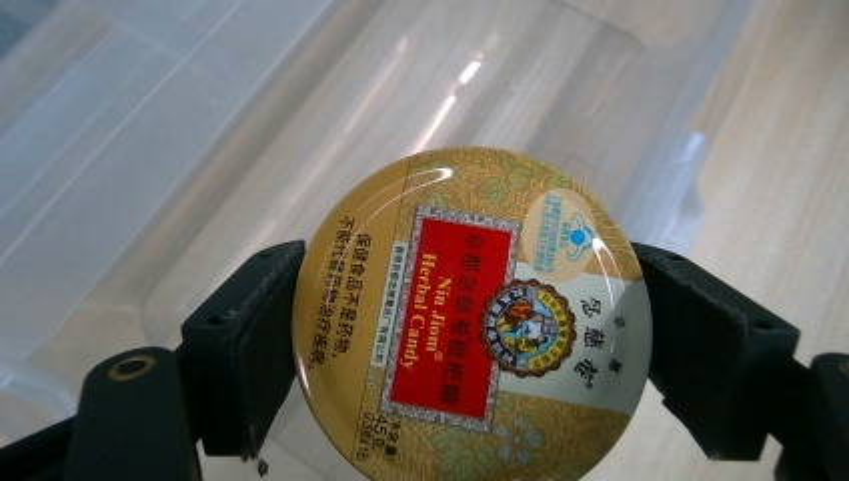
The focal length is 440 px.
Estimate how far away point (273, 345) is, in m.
0.077
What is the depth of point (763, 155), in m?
0.246
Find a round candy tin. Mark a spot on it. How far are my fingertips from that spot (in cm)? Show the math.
Where the fingertips would meet: pixel (461, 269), depth ≈ 11.4 cm
Round candy tin: pixel (473, 325), depth ≈ 7.9 cm
Ahead = object depth - fingertip depth = 7.9 - 11.4 = -3.5 cm
Right of the fingertips ≈ -0.1 cm
Down from the fingertips ≈ 0.8 cm
Total distance = √(ahead² + right² + down²) = √((-3.5)² + (-0.1)² + 0.8²) = 3.6 cm
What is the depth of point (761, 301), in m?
0.225
